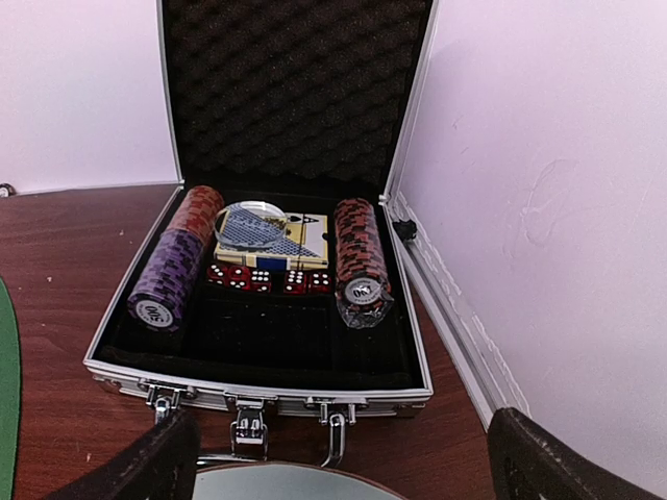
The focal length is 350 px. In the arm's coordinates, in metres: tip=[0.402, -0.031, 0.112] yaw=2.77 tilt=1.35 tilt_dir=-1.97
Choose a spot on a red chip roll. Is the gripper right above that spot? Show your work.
Red chip roll: at (357, 260)
Where the gripper would land: below the picture
Gap right in the picture ≈ 0.018 m
Gap up in the picture ≈ 0.156 m
Picture right, in the arm's axes = (cos(yaw), sin(yaw)) = (cos(2.77), sin(2.77)) = (-0.932, 0.363)
Picture up, in the arm's axes = (-sin(yaw), cos(yaw)) = (-0.363, -0.932)
Move = gap right · picture right + gap up · picture up = 0.018 · (-0.932, 0.363) + 0.156 · (-0.363, -0.932) = (-0.073, -0.139) m
Goal = tip + move = (0.402, -0.031) + (-0.073, -0.139) = (0.329, -0.170) m
Length of the move = √((-0.073)² + (-0.139)²) = 0.157 m
Lined up (within 0.02 m)? 0.157 ≥ 0.02, so no
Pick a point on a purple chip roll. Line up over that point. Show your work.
Purple chip roll: at (167, 279)
Where the gripper would land: below the picture
Gap right in the picture ≈ -0.108 m
Gap up in the picture ≈ 0.118 m
Picture right, in the arm's axes = (cos(yaw), sin(yaw)) = (cos(2.77), sin(2.77)) = (-0.932, 0.363)
Picture up, in the arm's axes = (-sin(yaw), cos(yaw)) = (-0.363, -0.932)
Move = gap right · picture right + gap up · picture up = -0.108 · (-0.932, 0.363) + 0.118 · (-0.363, -0.932) = (0.058, -0.149) m
Goal = tip + move = (0.402, -0.031) + (0.058, -0.149) = (0.460, -0.180) m
Length of the move = √(0.058² + (-0.149)²) = 0.160 m
Lined up before moving (within 0.02 m)? 0.160 ≥ 0.02, so no
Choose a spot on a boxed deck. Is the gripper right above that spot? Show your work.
Boxed deck: at (273, 240)
Where the gripper would land: below the picture
Gap right in the picture ≈ -0.046 m
Gap up in the picture ≈ 0.187 m
Picture right, in the arm's axes = (cos(yaw), sin(yaw)) = (cos(2.77), sin(2.77)) = (-0.932, 0.363)
Picture up, in the arm's axes = (-sin(yaw), cos(yaw)) = (-0.363, -0.932)
Move = gap right · picture right + gap up · picture up = -0.046 · (-0.932, 0.363) + 0.187 · (-0.363, -0.932) = (-0.025, -0.191) m
Goal = tip + move = (0.402, -0.031) + (-0.025, -0.191) = (0.377, -0.222) m
Length of the move = √((-0.025)² + (-0.191)²) = 0.193 m
Lined up (within 0.02 m)? 0.193 ≥ 0.02, so no
